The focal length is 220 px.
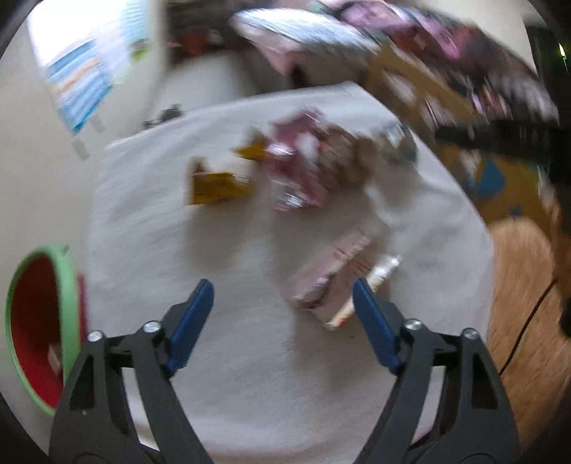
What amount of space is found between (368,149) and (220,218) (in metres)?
0.168

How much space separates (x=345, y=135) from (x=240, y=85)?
1.377m

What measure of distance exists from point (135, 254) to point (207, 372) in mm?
143

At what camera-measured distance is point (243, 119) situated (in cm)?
31.3

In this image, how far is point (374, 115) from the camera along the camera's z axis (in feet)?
1.135

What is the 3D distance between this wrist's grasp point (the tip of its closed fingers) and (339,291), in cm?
6.7

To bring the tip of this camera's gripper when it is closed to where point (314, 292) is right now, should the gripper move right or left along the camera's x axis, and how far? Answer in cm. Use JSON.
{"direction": "right", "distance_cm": 2.4}

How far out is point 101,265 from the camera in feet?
0.606

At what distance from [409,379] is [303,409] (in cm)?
14.1

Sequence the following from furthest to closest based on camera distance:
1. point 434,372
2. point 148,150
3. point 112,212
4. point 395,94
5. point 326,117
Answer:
point 395,94, point 326,117, point 148,150, point 112,212, point 434,372

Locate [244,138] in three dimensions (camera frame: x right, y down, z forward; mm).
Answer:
(-57, -121, 289)

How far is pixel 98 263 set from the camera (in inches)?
7.27

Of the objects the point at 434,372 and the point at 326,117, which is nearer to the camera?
the point at 434,372

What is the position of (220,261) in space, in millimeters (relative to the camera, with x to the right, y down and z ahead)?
(-61, 35, 201)

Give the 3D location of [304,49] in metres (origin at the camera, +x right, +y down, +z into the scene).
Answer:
(0.056, -0.503, 0.479)

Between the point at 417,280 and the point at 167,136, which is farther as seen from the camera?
the point at 167,136

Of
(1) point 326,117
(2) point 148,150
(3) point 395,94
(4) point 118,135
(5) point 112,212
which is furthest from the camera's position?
(4) point 118,135

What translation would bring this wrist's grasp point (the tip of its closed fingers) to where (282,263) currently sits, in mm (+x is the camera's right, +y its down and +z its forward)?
(-2, 1, 72)

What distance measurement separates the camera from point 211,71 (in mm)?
1443

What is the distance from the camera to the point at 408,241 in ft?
0.717

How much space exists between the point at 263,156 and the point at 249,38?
1176mm

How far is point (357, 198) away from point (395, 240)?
6.6 centimetres

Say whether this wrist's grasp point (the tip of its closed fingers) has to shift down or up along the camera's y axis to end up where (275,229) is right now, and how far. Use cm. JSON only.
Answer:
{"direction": "up", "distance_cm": 3.0}

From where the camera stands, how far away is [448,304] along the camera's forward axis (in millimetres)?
181

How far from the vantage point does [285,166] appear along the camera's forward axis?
0.749ft

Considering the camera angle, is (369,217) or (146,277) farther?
(369,217)

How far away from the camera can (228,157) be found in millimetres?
269
